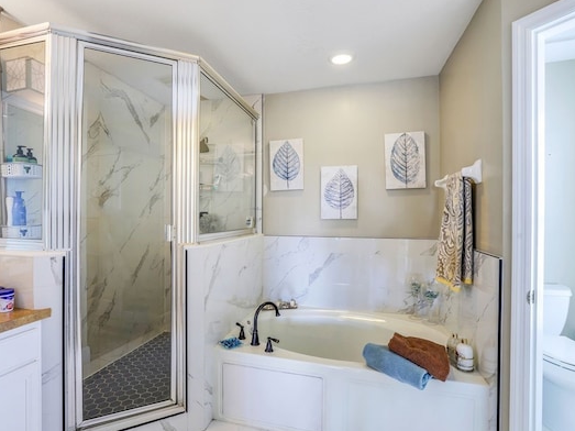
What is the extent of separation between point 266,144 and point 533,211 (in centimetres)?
212

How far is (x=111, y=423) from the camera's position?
5.08ft

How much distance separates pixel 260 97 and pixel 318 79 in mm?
622

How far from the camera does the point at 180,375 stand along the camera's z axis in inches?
68.5

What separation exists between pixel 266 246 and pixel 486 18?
7.32 feet

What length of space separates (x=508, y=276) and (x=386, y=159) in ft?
4.68

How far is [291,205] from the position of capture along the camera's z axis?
2.80 meters

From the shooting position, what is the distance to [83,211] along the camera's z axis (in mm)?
1615

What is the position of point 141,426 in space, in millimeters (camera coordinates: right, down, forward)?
(-860, 1233, 1589)

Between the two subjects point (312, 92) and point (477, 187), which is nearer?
point (477, 187)

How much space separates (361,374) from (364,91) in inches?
90.2

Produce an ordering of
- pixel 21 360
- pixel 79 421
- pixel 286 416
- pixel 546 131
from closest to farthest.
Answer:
pixel 21 360 → pixel 79 421 → pixel 286 416 → pixel 546 131

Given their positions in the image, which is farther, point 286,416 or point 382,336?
point 382,336

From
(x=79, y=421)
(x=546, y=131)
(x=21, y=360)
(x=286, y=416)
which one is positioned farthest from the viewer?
(x=546, y=131)

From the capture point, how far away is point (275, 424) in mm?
1788

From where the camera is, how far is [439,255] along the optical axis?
202cm

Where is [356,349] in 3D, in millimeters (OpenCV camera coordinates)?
(573, 1125, 2412)

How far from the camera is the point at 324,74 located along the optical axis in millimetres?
2471

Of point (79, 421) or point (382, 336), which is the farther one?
point (382, 336)

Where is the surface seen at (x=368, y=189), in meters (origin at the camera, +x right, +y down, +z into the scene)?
(0.73, -0.23, 2.64)

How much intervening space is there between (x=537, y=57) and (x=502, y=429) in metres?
1.80

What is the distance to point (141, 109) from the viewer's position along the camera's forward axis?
82.5 inches

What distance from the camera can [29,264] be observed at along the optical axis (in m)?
1.34
